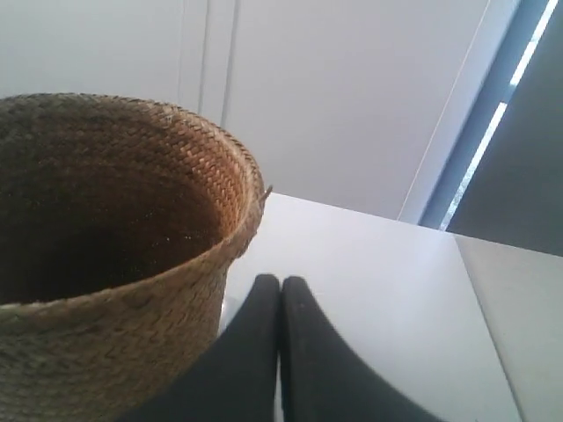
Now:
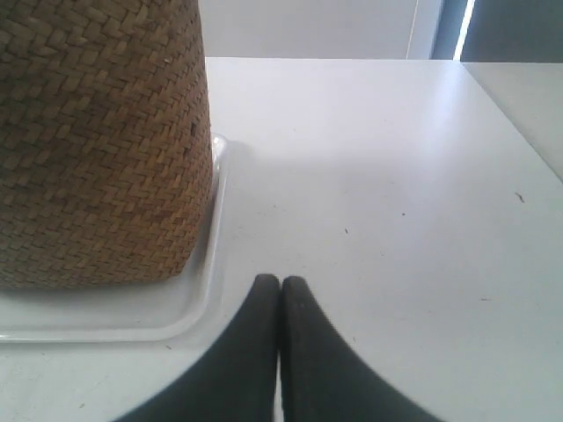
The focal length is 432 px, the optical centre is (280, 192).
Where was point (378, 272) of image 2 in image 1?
out of view
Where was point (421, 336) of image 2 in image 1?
out of view
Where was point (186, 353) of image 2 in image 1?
out of view
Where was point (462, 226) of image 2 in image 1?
out of view
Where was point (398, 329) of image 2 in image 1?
out of view
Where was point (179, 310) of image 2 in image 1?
out of view
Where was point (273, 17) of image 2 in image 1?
[301, 154]
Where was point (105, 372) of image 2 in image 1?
out of view
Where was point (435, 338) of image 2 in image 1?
out of view
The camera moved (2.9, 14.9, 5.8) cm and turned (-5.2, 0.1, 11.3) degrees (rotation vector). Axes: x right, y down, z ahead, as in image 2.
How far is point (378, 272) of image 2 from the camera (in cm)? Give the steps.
Match in image 1: out of view, so can't triangulate
Depth ≈ 34.2 cm
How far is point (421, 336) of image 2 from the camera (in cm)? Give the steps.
Match in image 1: out of view, so can't triangulate
Depth ≈ 29.7 cm
